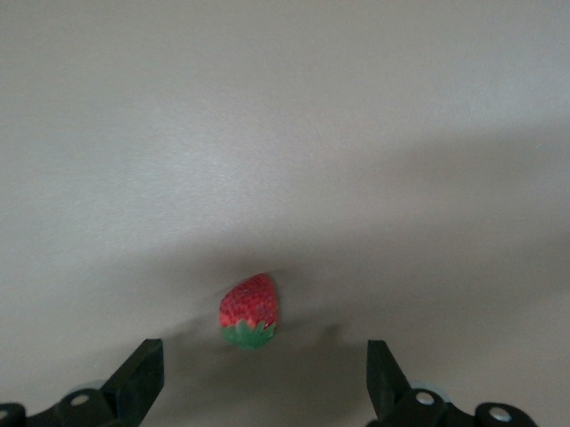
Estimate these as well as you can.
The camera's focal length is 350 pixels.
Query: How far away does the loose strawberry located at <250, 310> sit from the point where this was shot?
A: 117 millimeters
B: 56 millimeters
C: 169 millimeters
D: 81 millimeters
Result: C
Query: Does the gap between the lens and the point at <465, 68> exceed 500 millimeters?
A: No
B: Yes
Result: A
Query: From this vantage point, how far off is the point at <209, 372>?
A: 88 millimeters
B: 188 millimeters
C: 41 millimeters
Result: B
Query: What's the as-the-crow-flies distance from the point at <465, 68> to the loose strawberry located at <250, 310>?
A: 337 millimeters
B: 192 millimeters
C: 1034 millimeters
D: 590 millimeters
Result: B
